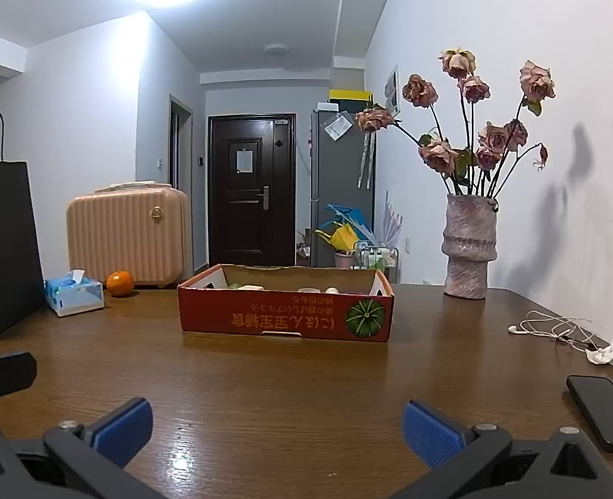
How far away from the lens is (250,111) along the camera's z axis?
499.7cm

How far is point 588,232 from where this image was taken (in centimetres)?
64.9

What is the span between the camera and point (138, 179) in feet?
9.787

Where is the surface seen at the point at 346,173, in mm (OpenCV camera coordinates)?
(355, -684, 3391)

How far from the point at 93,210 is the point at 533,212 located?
3.607ft

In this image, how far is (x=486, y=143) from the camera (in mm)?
721

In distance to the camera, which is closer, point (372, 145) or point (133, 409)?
point (133, 409)

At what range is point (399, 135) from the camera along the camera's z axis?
245.4cm

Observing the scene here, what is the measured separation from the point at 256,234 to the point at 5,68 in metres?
3.790

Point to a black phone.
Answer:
(608, 419)

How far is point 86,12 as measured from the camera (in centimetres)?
248.2

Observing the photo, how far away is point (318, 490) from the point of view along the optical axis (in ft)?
0.788

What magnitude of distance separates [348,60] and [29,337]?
13.330ft

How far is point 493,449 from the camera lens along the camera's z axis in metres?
0.071

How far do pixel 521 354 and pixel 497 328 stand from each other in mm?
126

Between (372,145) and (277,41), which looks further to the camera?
(277,41)

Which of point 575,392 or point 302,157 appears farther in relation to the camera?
point 302,157

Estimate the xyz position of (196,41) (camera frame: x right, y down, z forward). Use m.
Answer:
(-1.114, -2.293, 3.619)
